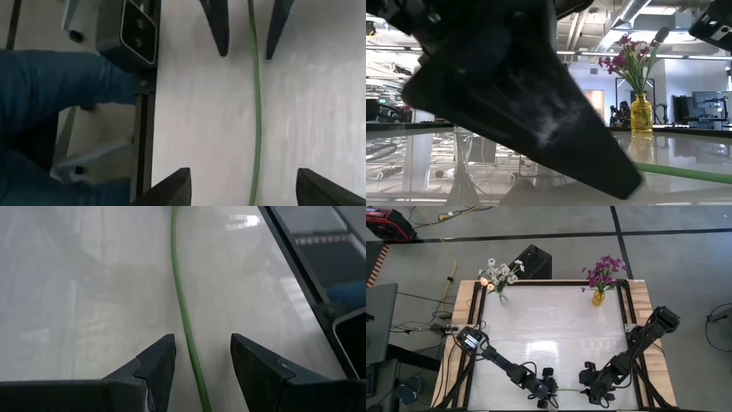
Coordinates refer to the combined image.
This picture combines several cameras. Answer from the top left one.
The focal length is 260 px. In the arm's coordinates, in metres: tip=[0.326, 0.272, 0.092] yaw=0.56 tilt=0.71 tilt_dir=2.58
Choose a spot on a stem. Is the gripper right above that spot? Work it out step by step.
Stem: pixel (257, 143)
Going straight down, the gripper lands at: (278, 191)
Error right in the image ≈ -0.013 m
Error up in the image ≈ 0.035 m
Image right, in the arm's axes = (cos(yaw), sin(yaw)) = (cos(0.56), sin(0.56)) = (0.847, 0.531)
Image up, in the arm's axes = (-sin(yaw), cos(yaw)) = (-0.531, 0.847)
Move = error right · image right + error up · image up = -0.013 · (0.847, 0.531) + 0.035 · (-0.531, 0.847) = (-0.030, 0.023) m
New position = tip + move = (0.326, 0.272) + (-0.030, 0.023) = (0.296, 0.295) m
Distance to move = √((-0.030)² + 0.023²) = 0.038 m
Lined up (within 0.02 m)? 0.038 ≥ 0.02, so no
